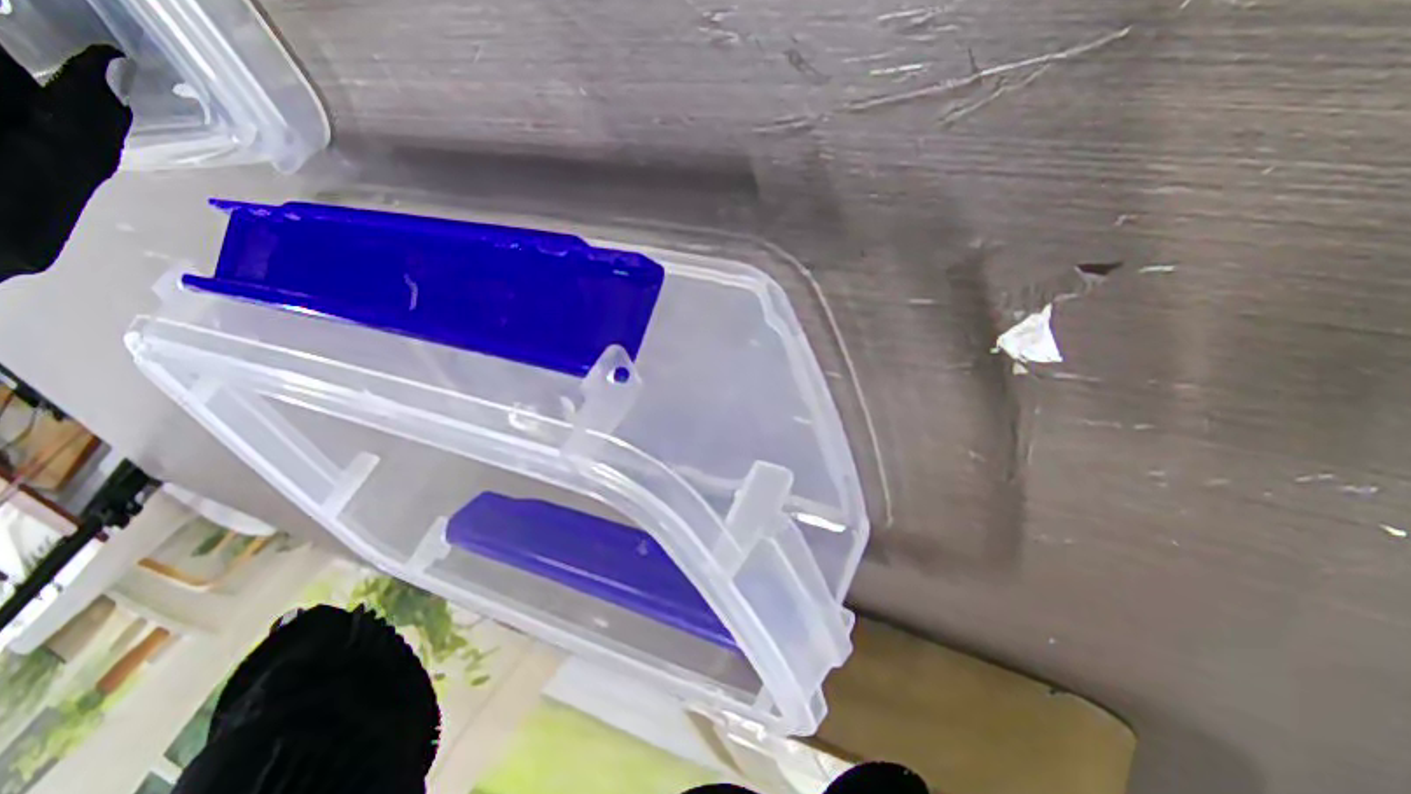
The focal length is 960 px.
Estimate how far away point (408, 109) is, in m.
0.23
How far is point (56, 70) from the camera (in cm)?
27.4
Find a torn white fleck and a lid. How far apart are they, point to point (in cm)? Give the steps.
Torn white fleck: at (1030, 340), depth: about 19.1 cm
Lid: at (525, 397), depth: about 19.5 cm
Gap across the image: about 10.2 cm
Depth gap = 19.5 - 19.1 = 0.4 cm
Straight-line distance = sqrt(gap across the image^2 + depth gap^2) = sqrt(10.2^2 + 0.4^2) = 10.2 cm
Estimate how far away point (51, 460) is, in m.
2.24
